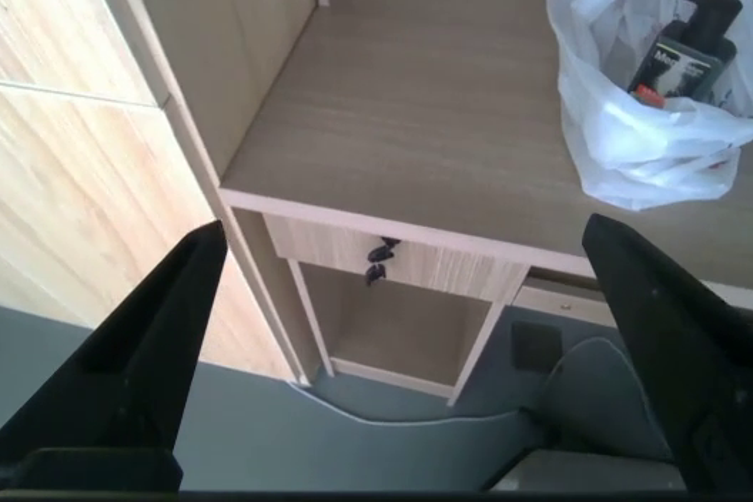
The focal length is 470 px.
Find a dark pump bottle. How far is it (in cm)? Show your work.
Pixel: (688, 53)
Edges: (661, 33), (722, 69)
Span in pixels = √((722 - 661)² + (69 - 33)²) = 71 px
Real span ≈ 5.6 cm
Distance = focal length × real span / span in pixels = 470 × 5.6 / 71 = 37.1 cm
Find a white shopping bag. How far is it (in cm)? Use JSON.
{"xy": [616, 124], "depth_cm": 35.8}
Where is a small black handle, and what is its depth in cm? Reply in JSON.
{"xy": [381, 257], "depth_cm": 44.3}
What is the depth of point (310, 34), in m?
0.545
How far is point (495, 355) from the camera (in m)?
0.991
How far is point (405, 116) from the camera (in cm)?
47.4
